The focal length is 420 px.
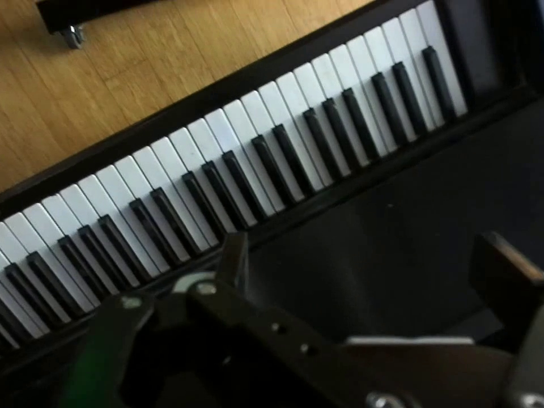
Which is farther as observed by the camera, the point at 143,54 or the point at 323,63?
the point at 143,54

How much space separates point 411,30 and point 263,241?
12.14 inches

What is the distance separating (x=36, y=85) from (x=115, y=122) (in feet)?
0.706

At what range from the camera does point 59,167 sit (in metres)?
0.512

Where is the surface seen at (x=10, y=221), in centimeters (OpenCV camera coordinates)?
(-30.0, 2.1, 48.4)

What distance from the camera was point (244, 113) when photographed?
490 mm

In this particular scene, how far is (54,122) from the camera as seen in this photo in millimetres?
1147

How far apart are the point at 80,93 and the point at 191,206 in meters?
0.815

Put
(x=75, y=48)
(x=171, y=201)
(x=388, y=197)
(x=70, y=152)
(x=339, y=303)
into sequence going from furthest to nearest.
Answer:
(x=70, y=152) → (x=75, y=48) → (x=171, y=201) → (x=388, y=197) → (x=339, y=303)

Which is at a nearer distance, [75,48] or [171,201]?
[171,201]

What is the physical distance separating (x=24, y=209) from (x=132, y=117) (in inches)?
29.22

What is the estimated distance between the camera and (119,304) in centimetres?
10.6

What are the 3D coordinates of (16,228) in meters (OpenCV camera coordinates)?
(-0.295, 0.029, 0.486)

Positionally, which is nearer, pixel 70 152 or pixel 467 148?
pixel 467 148

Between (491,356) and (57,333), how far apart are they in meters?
0.538

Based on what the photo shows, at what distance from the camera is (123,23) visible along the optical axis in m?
1.113

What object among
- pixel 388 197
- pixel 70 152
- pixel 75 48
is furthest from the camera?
pixel 70 152

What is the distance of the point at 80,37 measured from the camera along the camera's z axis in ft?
3.480

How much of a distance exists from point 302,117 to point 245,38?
29.92 inches

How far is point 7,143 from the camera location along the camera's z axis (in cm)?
114.3

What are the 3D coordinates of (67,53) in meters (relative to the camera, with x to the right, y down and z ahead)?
(-0.540, -0.398, 1.112)

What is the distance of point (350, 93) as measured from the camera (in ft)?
1.639

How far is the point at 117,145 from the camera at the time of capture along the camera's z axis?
49.6 cm
